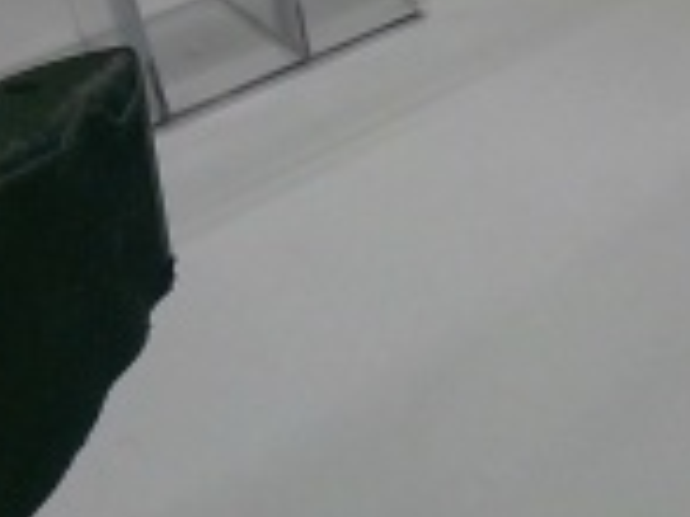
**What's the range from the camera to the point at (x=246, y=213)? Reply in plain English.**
The range from the camera to the point at (x=246, y=213) is 9 inches.

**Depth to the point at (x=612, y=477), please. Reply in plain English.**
Looking through the camera, the point at (x=612, y=477) is about 7 inches away.

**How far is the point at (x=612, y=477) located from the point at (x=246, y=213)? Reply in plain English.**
The distance from the point at (x=612, y=477) to the point at (x=246, y=213) is 4 inches.

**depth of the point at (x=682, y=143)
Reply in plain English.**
The point at (x=682, y=143) appears at a camera distance of 9 inches.

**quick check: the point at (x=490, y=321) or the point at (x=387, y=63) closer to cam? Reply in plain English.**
Looking at the point at (x=490, y=321) and the point at (x=387, y=63), what sits nearer the lens is the point at (x=490, y=321).

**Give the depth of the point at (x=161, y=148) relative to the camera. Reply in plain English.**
In camera coordinates, the point at (x=161, y=148) has a depth of 10 inches.

